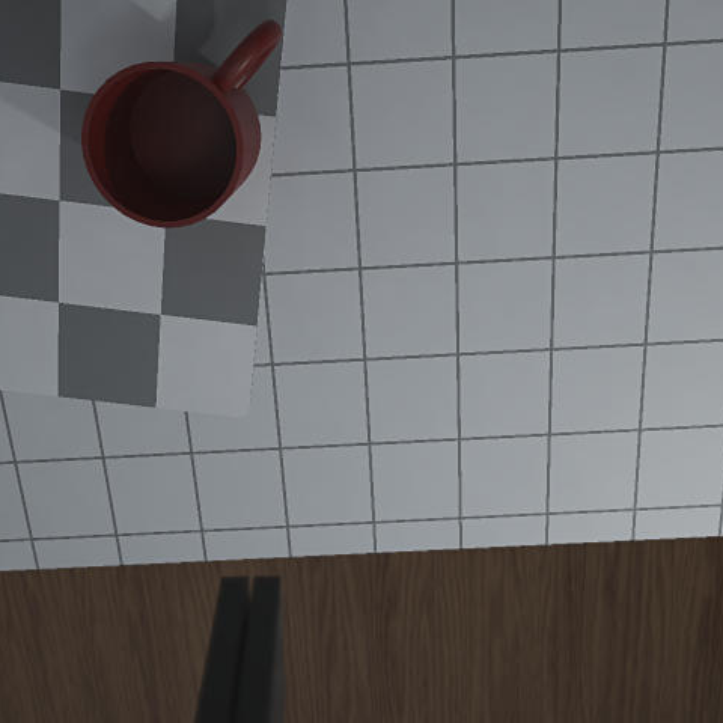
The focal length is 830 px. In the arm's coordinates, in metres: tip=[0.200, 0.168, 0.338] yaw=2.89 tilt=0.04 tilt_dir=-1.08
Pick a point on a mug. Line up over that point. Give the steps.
Mug: at (176, 134)
Going straight down, the gripper lands at: (325, 216)
Gap right in the image ≈ -0.077 m
Gap up in the image ≈ 0.044 m
Image right, in the arm's axes = (cos(yaw), sin(yaw)) = (cos(2.89), sin(2.89)) = (-0.969, 0.249)
Image up, in the arm's axes = (-sin(yaw), cos(yaw)) = (-0.249, -0.969)
Move = gap right × image right + gap up × image up = -0.077 × (-0.969, 0.249) + 0.044 × (-0.249, -0.969) = (0.064, -0.062) m
Goal = tip + move = (0.200, 0.168) + (0.064, -0.062) = (0.264, 0.106) m
Length of the move = √(0.064² + (-0.062)²) = 0.089 m
Lined up before the move (within 0.02 m)? 0.089 ≥ 0.02, so no
